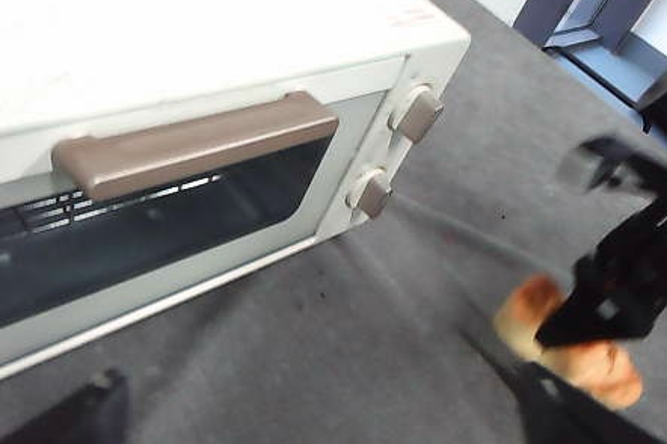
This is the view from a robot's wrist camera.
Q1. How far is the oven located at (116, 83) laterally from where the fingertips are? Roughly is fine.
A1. left by 8 cm

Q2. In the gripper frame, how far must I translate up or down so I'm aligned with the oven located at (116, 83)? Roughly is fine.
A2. up by 3 cm

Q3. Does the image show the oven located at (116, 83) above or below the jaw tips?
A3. above

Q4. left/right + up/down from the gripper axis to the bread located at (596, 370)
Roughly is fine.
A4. right by 19 cm / down by 19 cm

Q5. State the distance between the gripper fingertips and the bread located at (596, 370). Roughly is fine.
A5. 40 cm

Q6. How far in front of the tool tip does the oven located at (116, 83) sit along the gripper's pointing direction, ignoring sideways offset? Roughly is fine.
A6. 17 cm

